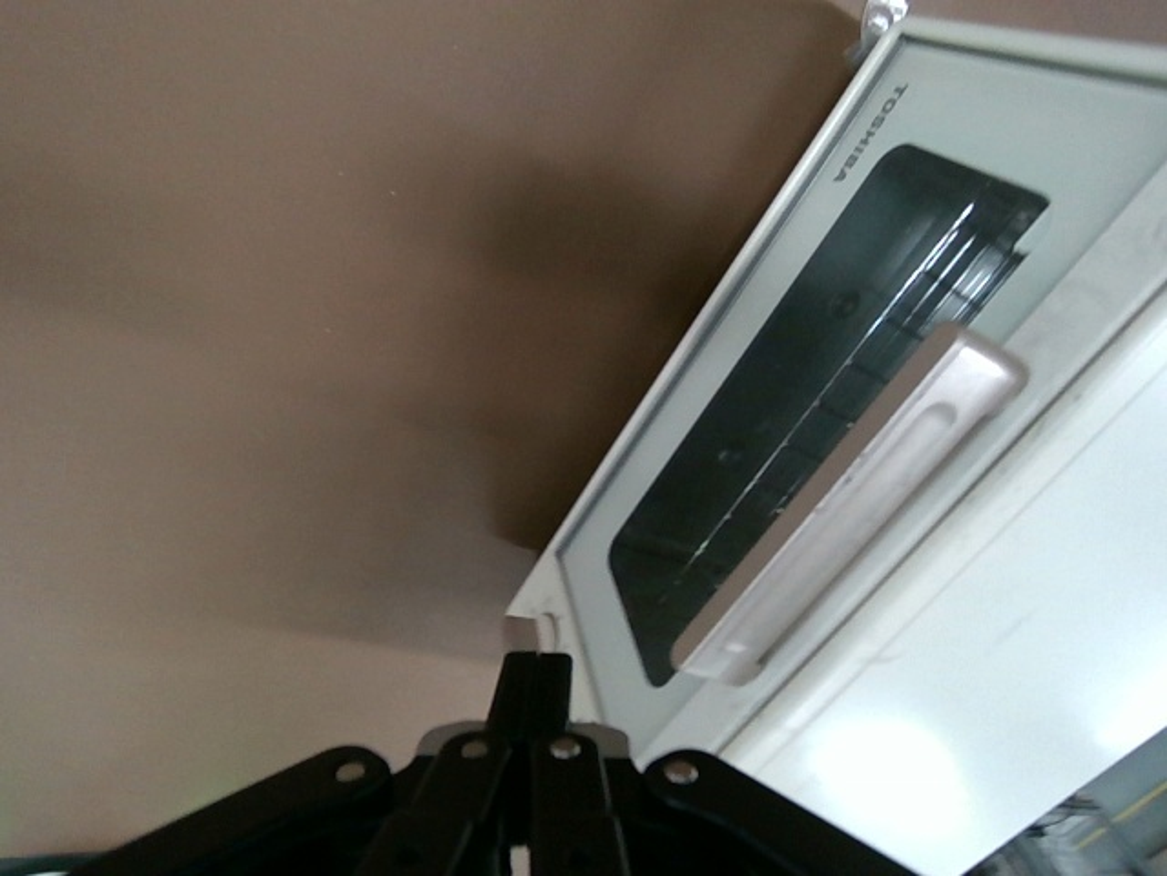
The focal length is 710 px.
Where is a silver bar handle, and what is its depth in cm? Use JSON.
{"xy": [857, 513], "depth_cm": 20.3}
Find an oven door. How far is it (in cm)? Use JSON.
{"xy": [730, 391], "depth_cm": 32.6}
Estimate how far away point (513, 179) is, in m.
0.308
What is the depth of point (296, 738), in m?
0.489
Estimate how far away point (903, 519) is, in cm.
20.4
